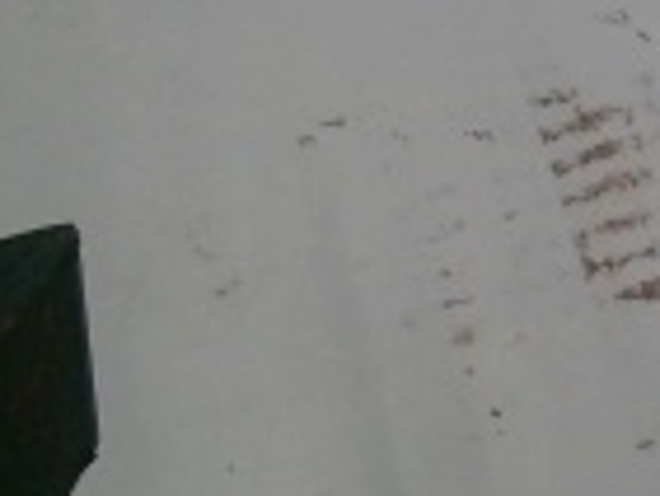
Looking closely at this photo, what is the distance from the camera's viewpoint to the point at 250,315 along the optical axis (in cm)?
29.1

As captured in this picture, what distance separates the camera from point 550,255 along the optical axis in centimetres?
29.3

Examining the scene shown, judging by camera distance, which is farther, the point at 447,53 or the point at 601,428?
the point at 447,53

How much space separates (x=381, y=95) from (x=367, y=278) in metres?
0.059

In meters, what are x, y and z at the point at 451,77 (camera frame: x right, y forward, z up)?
(0.039, 0.315, 0.054)

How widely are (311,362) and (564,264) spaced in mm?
78

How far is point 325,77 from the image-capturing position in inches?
12.46

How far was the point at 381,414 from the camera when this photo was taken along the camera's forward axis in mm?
279

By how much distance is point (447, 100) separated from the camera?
312mm

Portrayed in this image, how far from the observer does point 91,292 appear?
0.969 feet

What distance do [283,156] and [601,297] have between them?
103mm

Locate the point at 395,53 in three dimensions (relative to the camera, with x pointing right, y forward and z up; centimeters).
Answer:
(2.1, 31.8, 6.1)

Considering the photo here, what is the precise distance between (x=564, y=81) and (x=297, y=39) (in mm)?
85

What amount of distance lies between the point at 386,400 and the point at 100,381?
7.8 centimetres

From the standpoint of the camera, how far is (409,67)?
31.6 centimetres

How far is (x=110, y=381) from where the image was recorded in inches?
11.26

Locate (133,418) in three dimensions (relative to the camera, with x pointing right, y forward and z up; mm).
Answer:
(-52, 282, -46)

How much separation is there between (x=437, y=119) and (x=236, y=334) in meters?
0.089

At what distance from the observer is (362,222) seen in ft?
0.981
